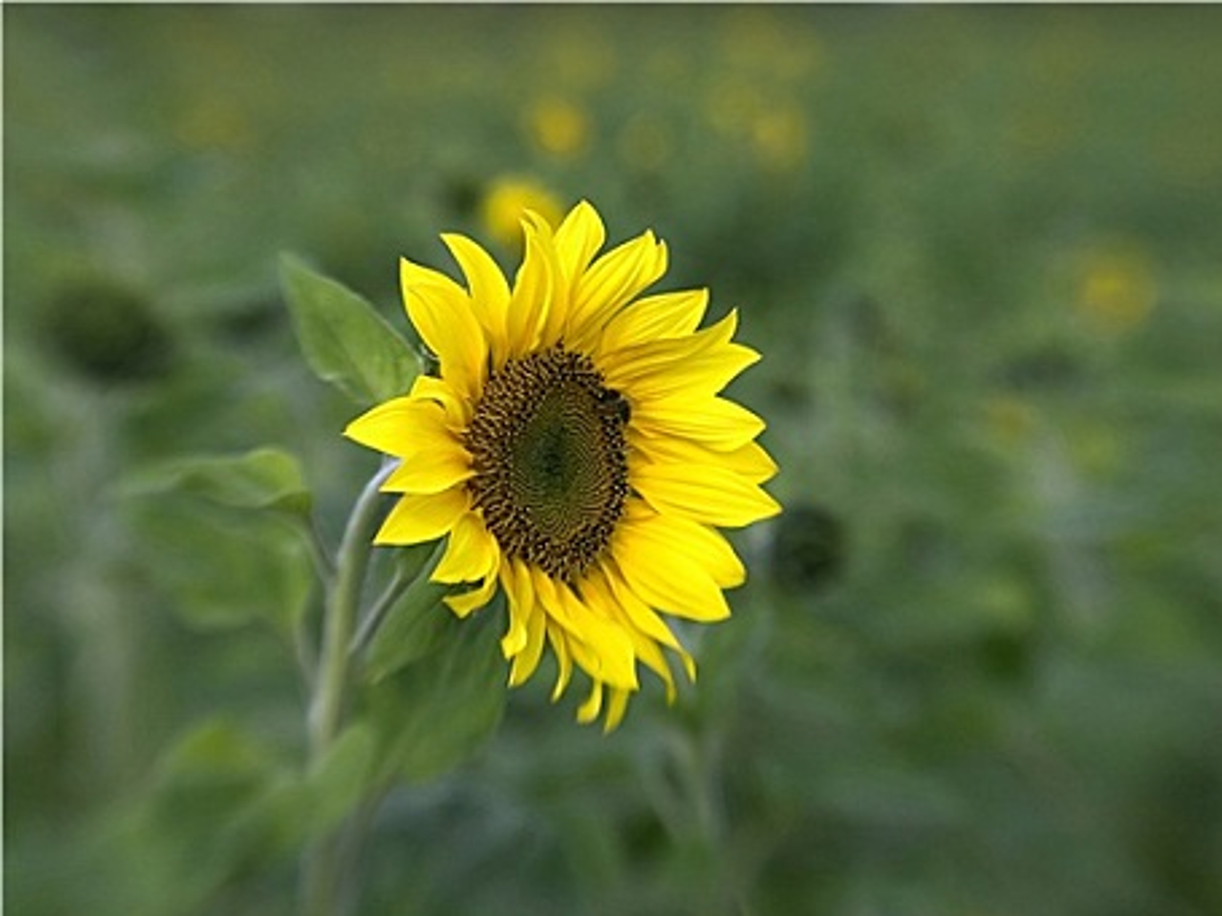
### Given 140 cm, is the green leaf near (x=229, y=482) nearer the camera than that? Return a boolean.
true

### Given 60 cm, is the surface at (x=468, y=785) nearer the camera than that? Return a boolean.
false

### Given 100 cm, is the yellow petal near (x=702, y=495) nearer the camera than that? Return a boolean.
true

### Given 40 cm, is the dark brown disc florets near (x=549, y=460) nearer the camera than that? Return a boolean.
false

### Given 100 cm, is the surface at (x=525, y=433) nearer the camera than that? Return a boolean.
true

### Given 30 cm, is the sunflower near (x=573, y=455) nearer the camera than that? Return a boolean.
false

